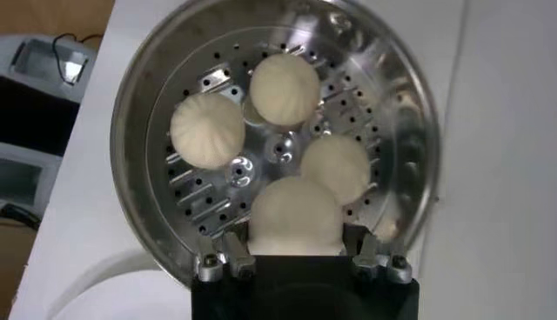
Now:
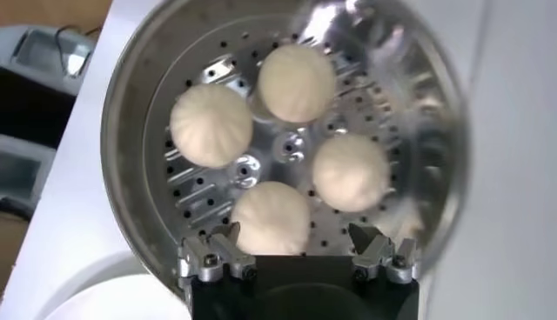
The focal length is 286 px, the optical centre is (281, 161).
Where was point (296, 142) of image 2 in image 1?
[286, 143]
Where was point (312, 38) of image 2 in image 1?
[300, 47]
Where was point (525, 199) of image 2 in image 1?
[506, 190]
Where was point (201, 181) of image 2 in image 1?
[200, 181]
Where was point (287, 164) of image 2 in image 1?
[278, 164]
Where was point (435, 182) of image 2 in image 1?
[414, 176]
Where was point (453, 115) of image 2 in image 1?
[426, 115]
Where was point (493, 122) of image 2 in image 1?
[474, 118]
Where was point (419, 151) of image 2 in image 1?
[399, 149]
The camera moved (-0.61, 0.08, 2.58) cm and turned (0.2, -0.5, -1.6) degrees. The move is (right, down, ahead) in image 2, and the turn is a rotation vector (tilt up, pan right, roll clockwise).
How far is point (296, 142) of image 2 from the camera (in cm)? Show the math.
Same point in image 1: (286, 143)
Lens distortion: small
With the camera's turn undone = (286, 143) rotated by (-0.2, 0.5, 1.6) degrees = (289, 144)
Shift in x = 289 - 296 = -7 px, too small to triangulate
Estimated depth: about 28.9 cm
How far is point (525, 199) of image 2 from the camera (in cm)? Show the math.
Same point in image 1: (506, 190)
Lens distortion: small
With the camera's turn undone = (506, 190) rotated by (-0.2, 0.5, 1.6) degrees = (509, 198)
Shift in x = 509 - 525 = -16 px
Pixels from centre = 509 - 281 = 228 px
Depth = (focal length * move right - pixels from centre * move ahead) / shift = (286 * (-0.61) - 228 * 2.58) / (-16) = (-174.46 - 588.24) / (-16) = -762.7 / (-16) = 47.7 cm
